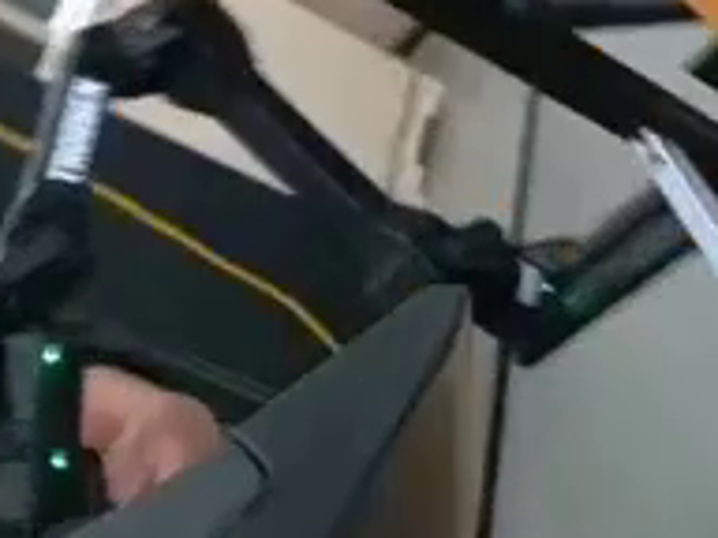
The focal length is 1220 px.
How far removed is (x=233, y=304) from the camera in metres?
2.830

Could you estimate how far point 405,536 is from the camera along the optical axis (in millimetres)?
81

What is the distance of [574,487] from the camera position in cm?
242.5

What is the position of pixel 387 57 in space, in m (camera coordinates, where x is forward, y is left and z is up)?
(3.941, -0.098, 0.694)

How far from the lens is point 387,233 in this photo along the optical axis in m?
0.929

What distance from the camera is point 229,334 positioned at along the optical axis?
2.795 m

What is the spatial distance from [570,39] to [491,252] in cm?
25.8

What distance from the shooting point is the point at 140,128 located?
2.898 meters

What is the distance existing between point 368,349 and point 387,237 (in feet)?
2.744

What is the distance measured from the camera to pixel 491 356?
2.984m

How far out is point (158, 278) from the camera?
2.753 m

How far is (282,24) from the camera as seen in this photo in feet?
12.351

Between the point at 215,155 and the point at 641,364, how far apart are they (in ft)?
4.058

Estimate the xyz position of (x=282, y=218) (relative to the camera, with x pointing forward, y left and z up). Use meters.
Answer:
(3.014, 0.176, 0.129)

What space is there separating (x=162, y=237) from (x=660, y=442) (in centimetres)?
121.2

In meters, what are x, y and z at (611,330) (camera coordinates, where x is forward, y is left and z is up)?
(2.529, -0.535, -0.129)
